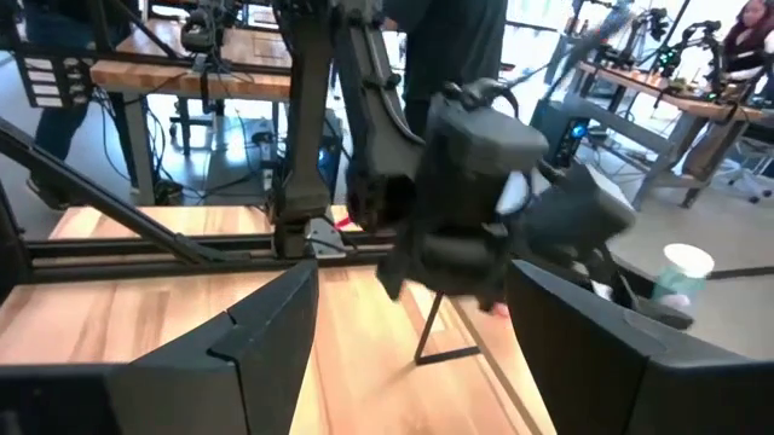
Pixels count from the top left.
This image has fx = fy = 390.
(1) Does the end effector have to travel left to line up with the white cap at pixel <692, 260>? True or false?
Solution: False
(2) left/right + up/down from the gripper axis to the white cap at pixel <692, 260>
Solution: Go 0.196 metres to the right and 0.066 metres down.
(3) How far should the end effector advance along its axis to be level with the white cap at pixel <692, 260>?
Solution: Estimated 0.139 metres.
